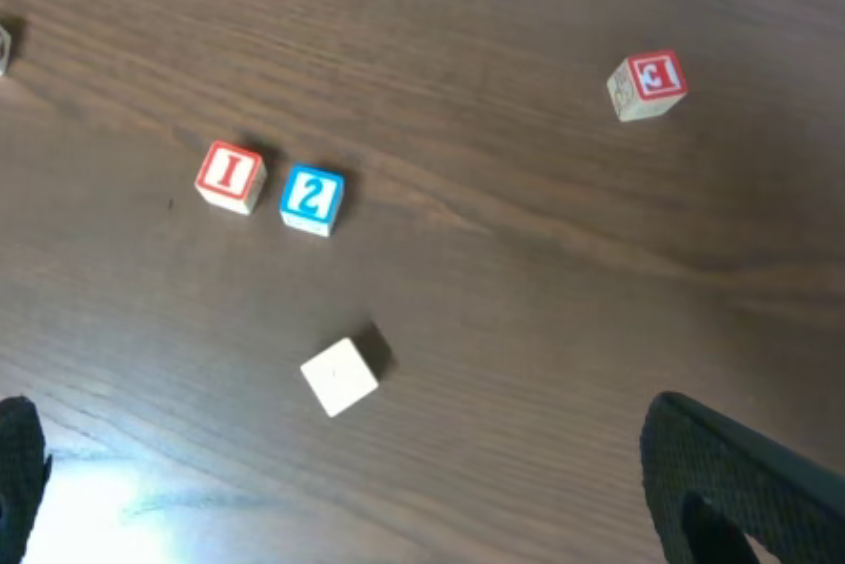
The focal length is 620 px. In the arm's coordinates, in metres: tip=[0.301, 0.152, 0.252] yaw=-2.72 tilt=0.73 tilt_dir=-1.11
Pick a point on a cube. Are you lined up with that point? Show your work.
Cube: pixel (649, 88)
Going straight down, the gripper lands at: (348, 420)
Error right in the image ≈ 0.176 m
Error up in the image ≈ 0.187 m
Image right, in the arm's axes = (cos(yaw), sin(yaw)) = (cos(-2.72), sin(-2.72)) = (-0.912, -0.409)
Image up, in the arm's axes = (-sin(yaw), cos(yaw)) = (0.409, -0.912)
Move = error right * image right + error up * image up = 0.176 * (-0.912, -0.409) + 0.187 * (0.409, -0.912) = (-0.084, -0.243) m
New position = tip + move = (0.301, 0.152) + (-0.084, -0.243) = (0.217, -0.091) m
Length of the move = sqrt((-0.084)^2 + (-0.243)^2) = 0.257 m
Lined up (within 0.02 m)? 0.257 >= 0.02, so no
